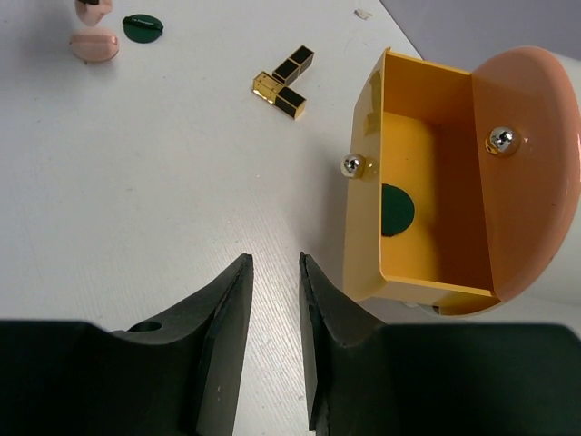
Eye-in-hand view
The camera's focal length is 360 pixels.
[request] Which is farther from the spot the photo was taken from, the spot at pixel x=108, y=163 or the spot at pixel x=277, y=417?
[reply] spot at pixel x=108, y=163
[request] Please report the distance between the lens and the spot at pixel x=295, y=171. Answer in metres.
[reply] 0.462
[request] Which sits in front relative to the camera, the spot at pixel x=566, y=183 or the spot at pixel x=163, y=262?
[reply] spot at pixel x=566, y=183
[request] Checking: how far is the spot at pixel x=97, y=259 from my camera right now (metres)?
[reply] 0.377
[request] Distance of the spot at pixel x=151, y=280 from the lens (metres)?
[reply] 0.379
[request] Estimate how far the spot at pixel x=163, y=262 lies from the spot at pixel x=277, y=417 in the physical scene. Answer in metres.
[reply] 0.200
